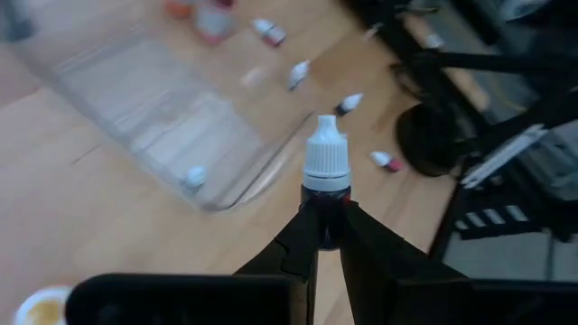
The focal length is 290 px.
Question: Which of the white cap at [326, 168] or the small bottle at [272, 32] would a ball rolled straight from the camera at constant speed hit first, if aimed at each in turn?
Answer: the white cap

Question: In a depth map from this camera where larger values mean farther, would the small bottle at [272, 32] have a larger value than the white cap at [326, 168]?
Answer: yes

